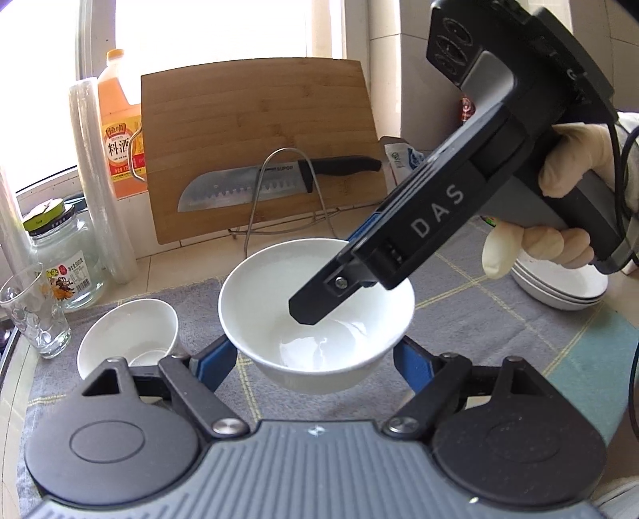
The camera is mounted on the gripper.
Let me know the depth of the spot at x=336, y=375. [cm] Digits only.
11.4
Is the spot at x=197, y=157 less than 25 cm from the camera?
Nope.
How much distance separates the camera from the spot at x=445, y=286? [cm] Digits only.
34.6
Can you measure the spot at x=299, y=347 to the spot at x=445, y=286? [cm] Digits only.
24.3
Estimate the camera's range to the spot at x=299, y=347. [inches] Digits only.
6.8
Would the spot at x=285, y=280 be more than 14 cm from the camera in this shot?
Yep.
